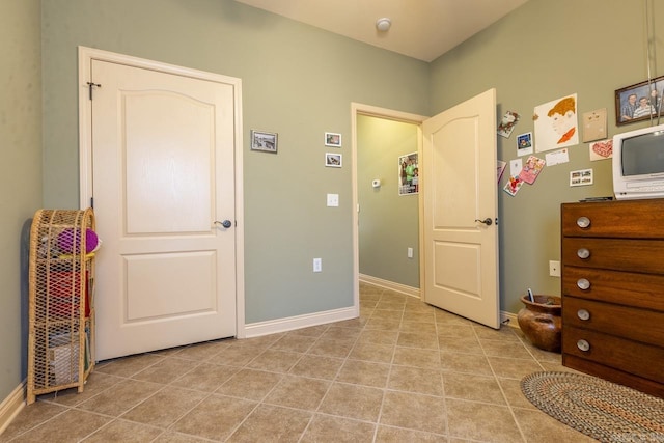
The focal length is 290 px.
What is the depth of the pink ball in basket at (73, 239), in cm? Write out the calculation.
Endpoints: (56, 241), (100, 241)
Real size ≈ 23.4 cm
Apparent size = 100 - 56 = 44 px
Distance = focal length * real size / apparent size = 290 * 23.4 / 44 = 154.2 cm
